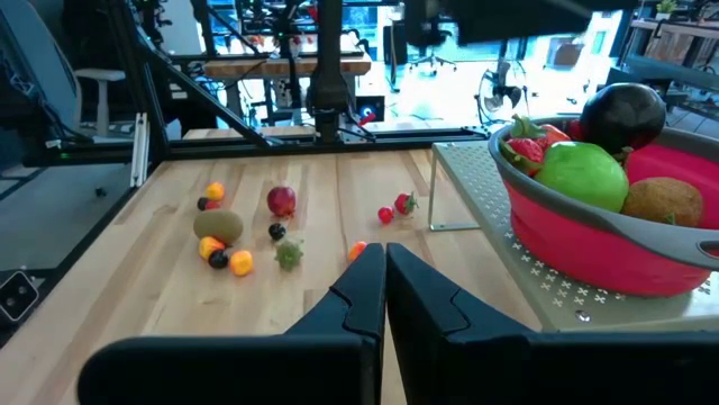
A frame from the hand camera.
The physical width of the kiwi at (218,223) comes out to 39 millimeters.
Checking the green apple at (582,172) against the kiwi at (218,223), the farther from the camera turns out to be the kiwi.
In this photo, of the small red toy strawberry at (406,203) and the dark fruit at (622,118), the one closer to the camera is the dark fruit.
